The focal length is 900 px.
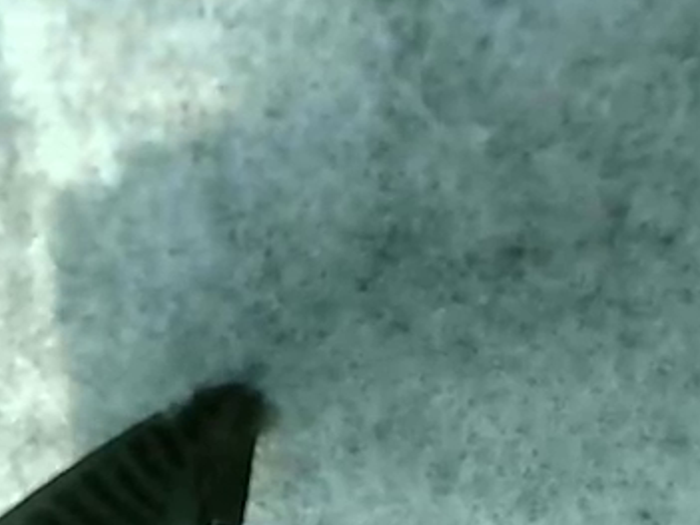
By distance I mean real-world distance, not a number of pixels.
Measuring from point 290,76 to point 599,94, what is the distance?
36 mm

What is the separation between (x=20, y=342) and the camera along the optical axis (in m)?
0.104

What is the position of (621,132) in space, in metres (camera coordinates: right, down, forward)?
(0.031, -0.015, 0.107)

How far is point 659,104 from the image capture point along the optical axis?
0.106 m

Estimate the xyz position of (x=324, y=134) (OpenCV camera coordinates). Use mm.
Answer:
(-3, -14, 99)

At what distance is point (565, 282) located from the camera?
0.116 metres

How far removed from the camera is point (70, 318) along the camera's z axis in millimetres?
104

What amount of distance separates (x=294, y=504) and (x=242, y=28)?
2.59 inches

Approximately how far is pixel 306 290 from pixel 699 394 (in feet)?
0.193

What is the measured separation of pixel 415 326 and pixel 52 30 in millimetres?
56

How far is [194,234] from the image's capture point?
0.102 m

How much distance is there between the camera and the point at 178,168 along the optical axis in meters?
0.098

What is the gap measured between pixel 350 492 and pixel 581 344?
37 millimetres

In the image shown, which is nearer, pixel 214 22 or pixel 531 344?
pixel 214 22

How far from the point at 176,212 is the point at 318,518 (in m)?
0.051

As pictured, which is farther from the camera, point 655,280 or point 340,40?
point 655,280

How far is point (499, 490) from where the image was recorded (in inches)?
5.14

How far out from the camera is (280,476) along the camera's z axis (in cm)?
12.2

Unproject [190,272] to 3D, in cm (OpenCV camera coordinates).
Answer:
(-1.9, 0.1, 10.4)

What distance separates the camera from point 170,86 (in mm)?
94

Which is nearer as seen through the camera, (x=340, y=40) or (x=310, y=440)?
(x=340, y=40)
